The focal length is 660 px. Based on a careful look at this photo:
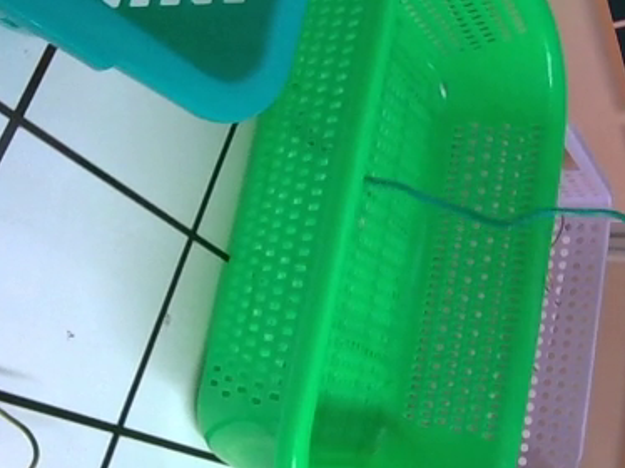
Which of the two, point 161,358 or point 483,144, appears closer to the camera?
point 161,358

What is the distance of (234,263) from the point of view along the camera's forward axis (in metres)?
0.344

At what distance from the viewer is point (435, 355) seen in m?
0.486

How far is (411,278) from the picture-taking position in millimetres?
503

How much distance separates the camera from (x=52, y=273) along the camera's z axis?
28.2cm

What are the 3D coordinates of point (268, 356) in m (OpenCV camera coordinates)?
(-0.020, 0.056, 0.298)

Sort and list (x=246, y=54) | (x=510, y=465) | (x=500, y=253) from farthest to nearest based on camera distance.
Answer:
(x=500, y=253) → (x=510, y=465) → (x=246, y=54)

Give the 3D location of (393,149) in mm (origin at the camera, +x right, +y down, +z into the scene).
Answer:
(60, -61, 487)

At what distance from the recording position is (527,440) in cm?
67.8

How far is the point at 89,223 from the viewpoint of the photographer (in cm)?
29.5

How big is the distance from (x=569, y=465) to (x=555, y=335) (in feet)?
0.459

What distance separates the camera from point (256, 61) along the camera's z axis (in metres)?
0.225

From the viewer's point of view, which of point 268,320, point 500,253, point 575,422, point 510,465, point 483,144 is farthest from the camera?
point 575,422

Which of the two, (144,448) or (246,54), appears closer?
(246,54)

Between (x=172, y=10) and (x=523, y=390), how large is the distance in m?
0.348

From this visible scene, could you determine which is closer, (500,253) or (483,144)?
(500,253)

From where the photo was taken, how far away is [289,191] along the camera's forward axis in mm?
325

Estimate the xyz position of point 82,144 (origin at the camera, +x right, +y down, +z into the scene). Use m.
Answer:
(-0.096, -0.037, 0.292)

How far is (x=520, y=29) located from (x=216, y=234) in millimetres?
278

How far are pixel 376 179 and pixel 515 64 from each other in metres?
0.149

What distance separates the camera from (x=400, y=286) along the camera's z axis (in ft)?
1.627

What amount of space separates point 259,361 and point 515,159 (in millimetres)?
298

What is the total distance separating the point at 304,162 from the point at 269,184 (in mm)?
27
